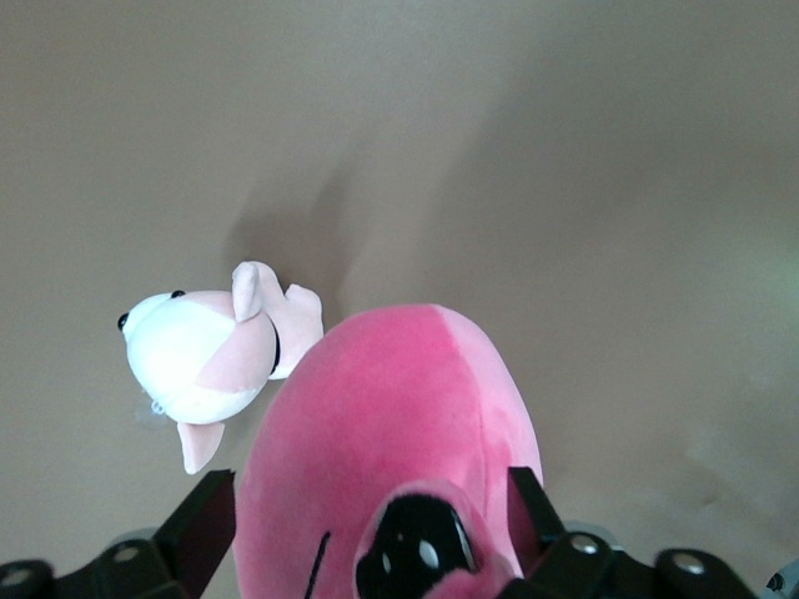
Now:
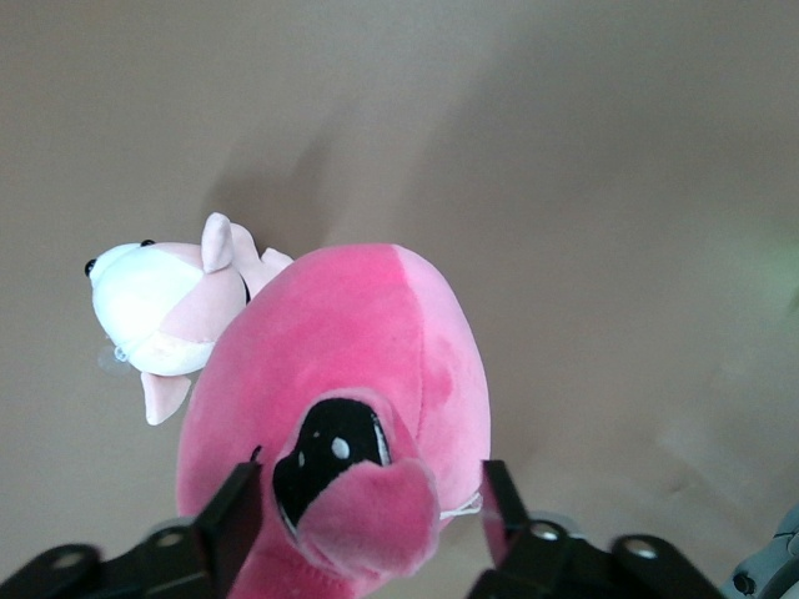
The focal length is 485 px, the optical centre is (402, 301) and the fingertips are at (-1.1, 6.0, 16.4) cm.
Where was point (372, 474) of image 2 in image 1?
[468, 587]
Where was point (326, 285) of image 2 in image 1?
[378, 359]
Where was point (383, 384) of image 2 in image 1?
[449, 465]
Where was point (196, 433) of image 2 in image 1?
[258, 514]
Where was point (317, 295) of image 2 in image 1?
[371, 370]
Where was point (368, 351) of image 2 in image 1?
[431, 431]
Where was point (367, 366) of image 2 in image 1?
[431, 447]
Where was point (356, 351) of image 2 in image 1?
[419, 432]
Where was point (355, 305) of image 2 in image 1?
[410, 381]
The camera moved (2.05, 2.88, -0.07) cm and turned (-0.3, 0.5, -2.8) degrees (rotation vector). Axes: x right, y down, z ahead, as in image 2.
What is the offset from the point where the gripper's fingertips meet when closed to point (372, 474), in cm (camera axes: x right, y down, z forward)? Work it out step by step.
In image 1: (468, 587)
Lens distortion: small
Corrected for the turn = (468, 587) rotated by (0.3, -0.5, 2.8) degrees = (450, 586)
Shift in y = 586 - 474 = 112 px
Pixels from centre = 586 - 301 = 285 px
Depth = (focal length * move down - pixels from centre * move ahead) / shift = (485 * 2.88 - 285 * (-0.07)) / 112 = (1396.8 - (-19.95)) / 112 = 1416.75 / 112 = 12.6 cm
Right of the camera = (x - centre x) * depth / focal length = (372 - 402) * 12.6 / 485 = -0.8 cm
Down from the camera = (y - centre y) * depth / focal length = (474 - 301) * 12.6 / 485 = 4.5 cm
From the fingertips = (right, down, depth) - fingertips = (-0.8, 4.5, 12.6) - (-1.1, 6.0, 16.4) = (0.3, -1.5, -3.8) cm
If I closed now, would that point be between the fingertips? no
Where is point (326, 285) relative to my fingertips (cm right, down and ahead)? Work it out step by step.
In image 1: (378, 359)
Lens distortion: small
Corrected for the turn = (378, 359) rotated by (0.3, -0.5, 2.8) degrees = (371, 355)
Shift in y = 355 - 285 = 70 px
Pixels from centre = 355 - 301 = 54 px
Depth = (focal length * move down - pixels from centre * move ahead) / shift = (485 * 2.88 - 54 * (-0.07)) / 70 = (1396.8 - (-3.78)) / 70 = 1400.58 / 70 = 20.0 cm
Right of the camera = (x - centre x) * depth / focal length = (326 - 402) * 20.0 / 485 = -3.1 cm
Down from the camera = (y - centre y) * depth / focal length = (285 - 301) * 20.0 / 485 = -0.7 cm
From the fingertips = (right, down, depth) - fingertips = (-3.1, -0.7, 20.0) - (-1.1, 6.0, 16.4) = (-2.0, -6.7, 3.6) cm
If I closed now, would that point be between the fingertips? no
